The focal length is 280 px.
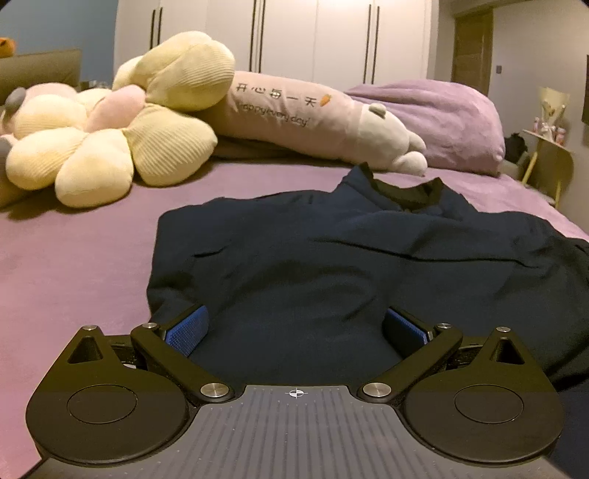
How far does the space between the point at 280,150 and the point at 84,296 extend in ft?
1.479

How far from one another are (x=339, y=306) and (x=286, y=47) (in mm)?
1973

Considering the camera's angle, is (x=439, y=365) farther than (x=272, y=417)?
Yes

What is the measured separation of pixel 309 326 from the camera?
0.141m

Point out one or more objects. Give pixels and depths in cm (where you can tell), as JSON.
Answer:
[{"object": "long pink bolster plush", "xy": [312, 114], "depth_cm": 46.5}, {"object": "dark navy jacket", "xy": [331, 257]}, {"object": "purple bedspread", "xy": [74, 257], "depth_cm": 23.1}, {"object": "cream flower-shaped plush cushion", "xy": [99, 147], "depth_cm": 34.9}]

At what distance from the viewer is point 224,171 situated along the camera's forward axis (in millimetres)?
470

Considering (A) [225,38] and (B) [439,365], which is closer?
(B) [439,365]

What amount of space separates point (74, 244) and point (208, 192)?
8.24 inches

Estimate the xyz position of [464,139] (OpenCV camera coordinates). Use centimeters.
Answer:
(42.4, -26.1, 56.2)

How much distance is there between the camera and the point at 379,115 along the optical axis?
480mm

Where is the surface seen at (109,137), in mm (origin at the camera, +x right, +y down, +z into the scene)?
(-326, -185, 376)

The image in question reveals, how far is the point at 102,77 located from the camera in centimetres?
145.5

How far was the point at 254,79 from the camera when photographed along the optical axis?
468 mm

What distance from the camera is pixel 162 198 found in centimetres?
36.9

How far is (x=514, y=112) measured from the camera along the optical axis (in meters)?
1.780

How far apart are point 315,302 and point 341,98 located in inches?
18.24

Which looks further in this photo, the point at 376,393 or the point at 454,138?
the point at 454,138

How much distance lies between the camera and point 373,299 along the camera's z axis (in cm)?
15.3
